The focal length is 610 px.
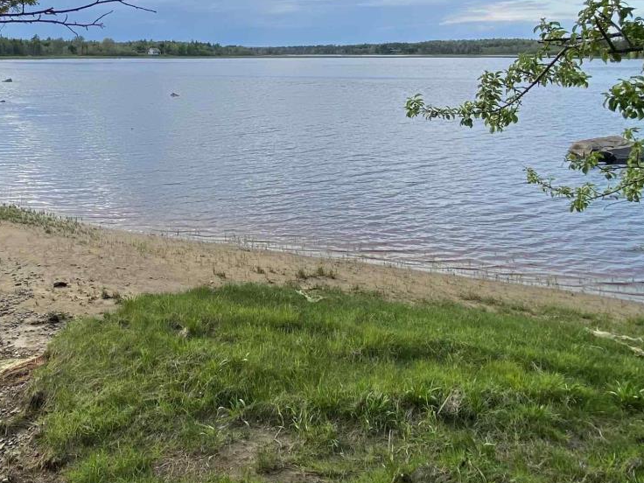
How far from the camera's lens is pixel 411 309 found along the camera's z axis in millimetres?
10128

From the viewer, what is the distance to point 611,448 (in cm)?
518

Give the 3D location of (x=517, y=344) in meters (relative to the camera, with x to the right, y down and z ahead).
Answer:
(2.04, 1.05, 7.71)

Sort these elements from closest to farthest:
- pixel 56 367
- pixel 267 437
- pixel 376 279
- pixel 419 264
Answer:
pixel 267 437 → pixel 56 367 → pixel 376 279 → pixel 419 264

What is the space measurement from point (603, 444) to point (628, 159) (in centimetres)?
206

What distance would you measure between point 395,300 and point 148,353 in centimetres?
616

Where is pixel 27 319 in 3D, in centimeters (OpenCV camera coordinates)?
(-406, 110, 801)

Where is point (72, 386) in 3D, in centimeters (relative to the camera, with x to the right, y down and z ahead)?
(-223, 128, 533)

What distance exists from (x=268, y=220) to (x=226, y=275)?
21.9 feet

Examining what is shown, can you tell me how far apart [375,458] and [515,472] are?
2.81ft

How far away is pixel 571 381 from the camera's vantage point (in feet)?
20.4

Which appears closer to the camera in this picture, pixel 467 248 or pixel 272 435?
pixel 272 435

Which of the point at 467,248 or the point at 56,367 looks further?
the point at 467,248

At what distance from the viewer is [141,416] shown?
4892mm

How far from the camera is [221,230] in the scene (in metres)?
17.9

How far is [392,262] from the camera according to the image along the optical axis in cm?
1611

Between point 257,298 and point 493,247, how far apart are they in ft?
33.0

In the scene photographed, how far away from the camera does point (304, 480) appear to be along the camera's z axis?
14.4ft

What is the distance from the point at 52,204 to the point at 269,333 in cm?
1574

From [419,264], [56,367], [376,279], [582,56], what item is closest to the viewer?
[582,56]

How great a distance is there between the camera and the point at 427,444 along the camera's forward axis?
4.85 metres

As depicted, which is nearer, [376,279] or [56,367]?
[56,367]

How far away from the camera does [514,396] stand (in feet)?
18.3
